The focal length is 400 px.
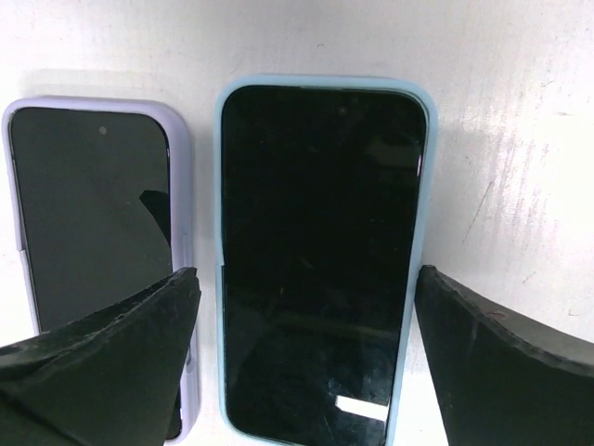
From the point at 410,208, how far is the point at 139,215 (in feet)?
0.324

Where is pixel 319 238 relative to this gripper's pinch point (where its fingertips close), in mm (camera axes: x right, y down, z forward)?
(3, -14, -8)

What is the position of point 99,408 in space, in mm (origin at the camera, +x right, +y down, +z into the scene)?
(-40, 37, 82)

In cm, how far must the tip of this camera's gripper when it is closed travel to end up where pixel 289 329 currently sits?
2.3

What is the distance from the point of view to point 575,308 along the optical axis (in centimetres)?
14.0

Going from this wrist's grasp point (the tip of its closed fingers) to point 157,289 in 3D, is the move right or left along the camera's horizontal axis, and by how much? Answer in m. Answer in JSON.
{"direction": "left", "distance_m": 0.046}

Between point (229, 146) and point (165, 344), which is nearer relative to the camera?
point (165, 344)

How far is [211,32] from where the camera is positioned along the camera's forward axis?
14.3cm

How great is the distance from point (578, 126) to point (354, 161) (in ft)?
0.242

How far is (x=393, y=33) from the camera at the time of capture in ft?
0.429

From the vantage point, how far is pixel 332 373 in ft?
0.508

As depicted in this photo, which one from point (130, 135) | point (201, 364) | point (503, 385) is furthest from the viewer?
point (201, 364)

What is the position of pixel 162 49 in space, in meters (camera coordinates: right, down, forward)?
(-0.049, -0.063, 0.149)

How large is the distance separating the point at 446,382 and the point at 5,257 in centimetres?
19.6

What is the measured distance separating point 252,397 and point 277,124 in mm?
110

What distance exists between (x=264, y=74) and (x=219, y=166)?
0.036 meters

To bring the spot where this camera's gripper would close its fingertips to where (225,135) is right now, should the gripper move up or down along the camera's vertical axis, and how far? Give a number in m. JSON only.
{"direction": "up", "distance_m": 0.049}

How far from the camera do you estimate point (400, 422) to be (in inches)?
6.60

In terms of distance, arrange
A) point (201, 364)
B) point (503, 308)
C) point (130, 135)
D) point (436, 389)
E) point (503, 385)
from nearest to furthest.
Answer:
1. point (503, 385)
2. point (503, 308)
3. point (436, 389)
4. point (130, 135)
5. point (201, 364)

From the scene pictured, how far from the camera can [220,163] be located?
142mm

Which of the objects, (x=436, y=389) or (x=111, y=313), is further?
(x=436, y=389)

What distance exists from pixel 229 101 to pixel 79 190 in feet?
0.229

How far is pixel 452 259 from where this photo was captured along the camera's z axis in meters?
0.146

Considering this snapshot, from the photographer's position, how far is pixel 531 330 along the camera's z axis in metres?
0.085

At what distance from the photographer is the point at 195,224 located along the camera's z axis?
0.157m

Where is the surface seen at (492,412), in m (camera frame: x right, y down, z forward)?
(0.042, 0.041, 0.084)

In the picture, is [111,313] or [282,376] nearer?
[111,313]
